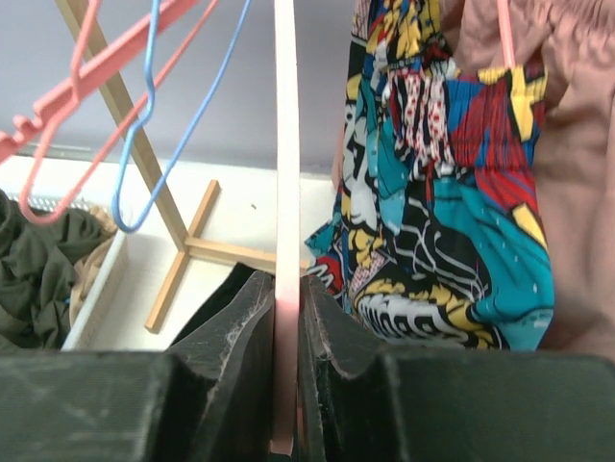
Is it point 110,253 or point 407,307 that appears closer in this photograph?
point 407,307

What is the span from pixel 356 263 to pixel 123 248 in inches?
13.82

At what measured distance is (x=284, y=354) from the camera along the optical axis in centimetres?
10.9

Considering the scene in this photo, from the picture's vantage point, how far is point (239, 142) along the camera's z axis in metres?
0.723

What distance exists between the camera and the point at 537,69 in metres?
0.169

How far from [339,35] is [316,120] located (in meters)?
0.149

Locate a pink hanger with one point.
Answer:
(287, 144)

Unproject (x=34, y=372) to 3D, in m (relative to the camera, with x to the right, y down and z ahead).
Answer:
(-0.021, 0.011, 0.031)

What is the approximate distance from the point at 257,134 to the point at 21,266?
39.6cm

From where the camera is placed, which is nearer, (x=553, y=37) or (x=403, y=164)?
(x=553, y=37)

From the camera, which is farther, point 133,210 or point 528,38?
point 133,210

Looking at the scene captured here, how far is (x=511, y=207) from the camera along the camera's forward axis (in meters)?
0.169

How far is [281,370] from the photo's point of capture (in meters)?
0.109

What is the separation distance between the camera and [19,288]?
0.484 meters

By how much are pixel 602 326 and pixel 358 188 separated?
27.2cm

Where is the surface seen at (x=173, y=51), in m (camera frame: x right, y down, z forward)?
(-0.191, -0.255, 0.579)

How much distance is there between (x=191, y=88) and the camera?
63.2 centimetres

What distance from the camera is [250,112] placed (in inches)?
26.13
